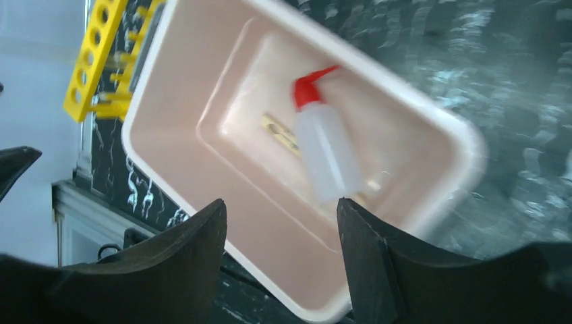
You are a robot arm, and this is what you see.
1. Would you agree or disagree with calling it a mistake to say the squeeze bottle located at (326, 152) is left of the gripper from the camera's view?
agree
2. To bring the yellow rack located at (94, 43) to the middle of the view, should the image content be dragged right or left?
right
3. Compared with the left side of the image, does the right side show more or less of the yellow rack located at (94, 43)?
less
